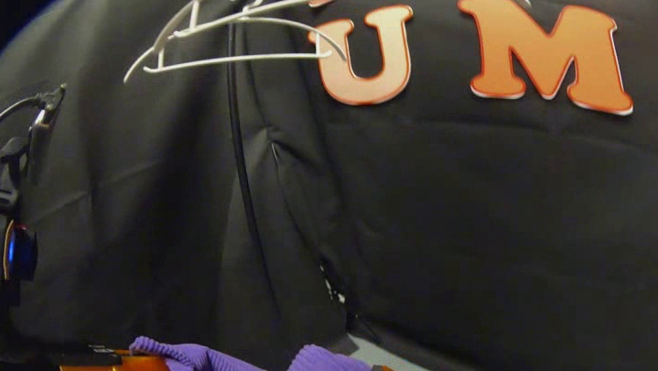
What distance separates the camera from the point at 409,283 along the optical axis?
77.5 centimetres

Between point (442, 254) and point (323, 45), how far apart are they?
0.725 meters

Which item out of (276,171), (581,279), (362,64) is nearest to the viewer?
(581,279)

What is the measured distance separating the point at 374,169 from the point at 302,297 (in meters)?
0.551

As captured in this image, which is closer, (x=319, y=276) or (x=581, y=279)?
(x=581, y=279)

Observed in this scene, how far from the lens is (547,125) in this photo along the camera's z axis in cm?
49.0

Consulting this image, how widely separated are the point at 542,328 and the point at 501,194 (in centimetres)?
43.0

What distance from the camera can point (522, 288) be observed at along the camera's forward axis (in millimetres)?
567

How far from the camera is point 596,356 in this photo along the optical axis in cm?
40.8

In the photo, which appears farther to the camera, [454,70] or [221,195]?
[221,195]

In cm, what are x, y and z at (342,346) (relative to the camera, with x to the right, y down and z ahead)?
(3.9, 64.2, 89.4)

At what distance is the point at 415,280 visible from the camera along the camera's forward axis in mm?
762

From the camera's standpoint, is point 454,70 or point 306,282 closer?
point 454,70

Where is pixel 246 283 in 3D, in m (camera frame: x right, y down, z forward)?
(-0.281, 0.355, 0.897)

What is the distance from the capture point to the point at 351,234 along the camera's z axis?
889mm

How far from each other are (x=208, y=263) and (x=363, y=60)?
818 mm

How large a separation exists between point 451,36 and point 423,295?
78.8 cm

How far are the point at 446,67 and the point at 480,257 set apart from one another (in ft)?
1.738

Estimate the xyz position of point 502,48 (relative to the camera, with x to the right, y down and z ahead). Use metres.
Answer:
(0.356, -0.371, 0.500)

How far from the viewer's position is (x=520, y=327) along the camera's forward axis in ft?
1.879

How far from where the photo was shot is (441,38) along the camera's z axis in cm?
57.8

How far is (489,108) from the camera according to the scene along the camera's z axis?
22.17 inches

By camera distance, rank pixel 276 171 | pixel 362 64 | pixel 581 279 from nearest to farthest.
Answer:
pixel 581 279 < pixel 362 64 < pixel 276 171
